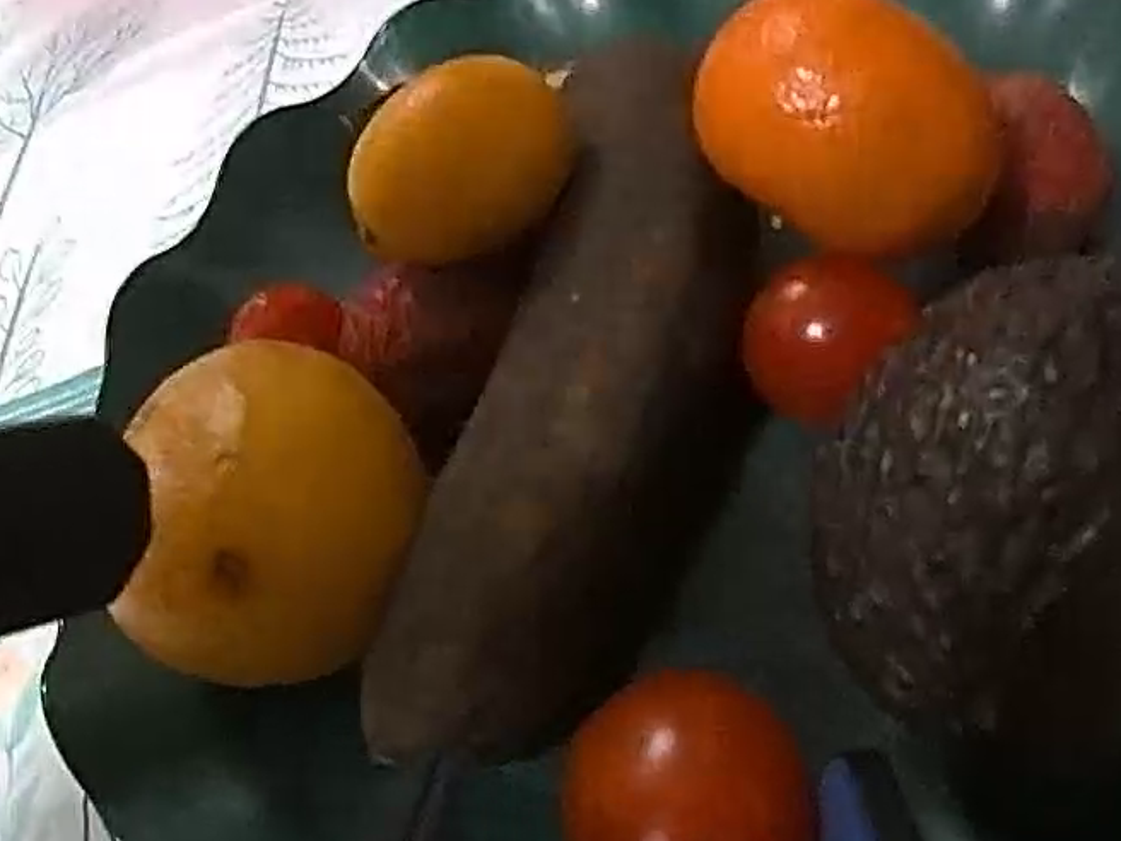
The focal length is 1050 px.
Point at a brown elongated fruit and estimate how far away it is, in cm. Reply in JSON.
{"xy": [571, 503], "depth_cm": 13.4}
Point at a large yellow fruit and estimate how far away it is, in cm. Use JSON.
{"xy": [287, 479], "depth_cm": 13.6}
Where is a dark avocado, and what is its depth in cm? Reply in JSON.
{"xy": [1065, 488], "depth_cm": 9.7}
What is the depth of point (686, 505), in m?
0.15
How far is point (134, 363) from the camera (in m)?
0.20
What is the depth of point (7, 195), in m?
0.29
